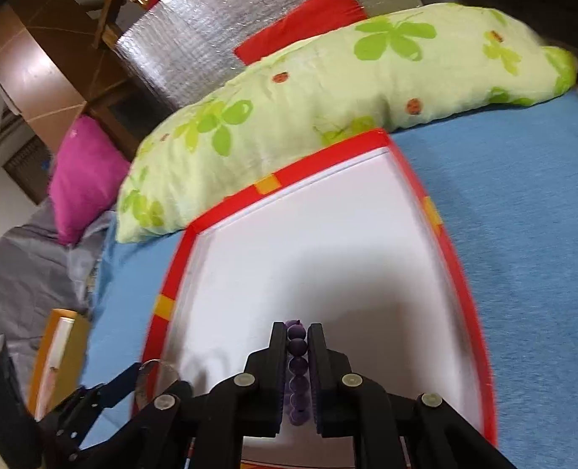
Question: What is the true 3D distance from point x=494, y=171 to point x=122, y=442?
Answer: Close to 0.270 meters.

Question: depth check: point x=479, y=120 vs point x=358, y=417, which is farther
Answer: I think point x=479, y=120.

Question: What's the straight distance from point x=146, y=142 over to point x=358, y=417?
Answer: Just about 0.576 meters.

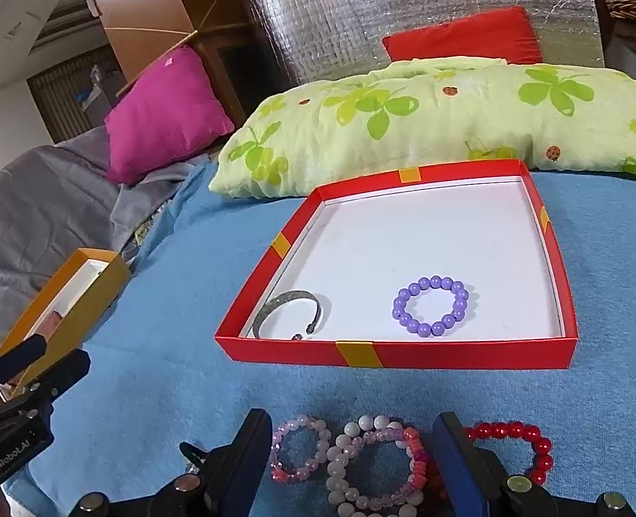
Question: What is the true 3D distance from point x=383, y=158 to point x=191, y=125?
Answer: Close to 0.597 meters.

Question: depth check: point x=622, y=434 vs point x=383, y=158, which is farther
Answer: I think point x=383, y=158.

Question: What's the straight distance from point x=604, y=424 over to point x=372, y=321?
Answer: Just about 0.180 meters.

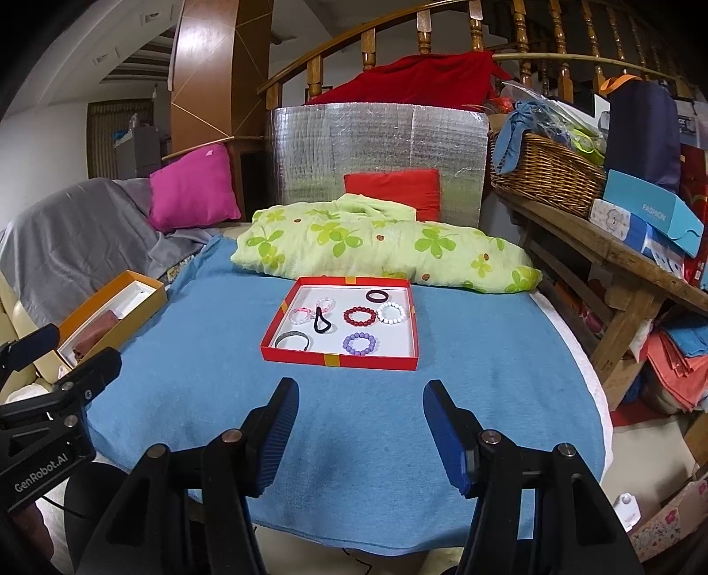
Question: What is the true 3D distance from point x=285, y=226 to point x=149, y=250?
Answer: Close to 0.524 meters.

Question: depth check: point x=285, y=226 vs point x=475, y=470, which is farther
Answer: I think point x=285, y=226.

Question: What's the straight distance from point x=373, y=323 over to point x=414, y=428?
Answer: Just about 0.238 meters.

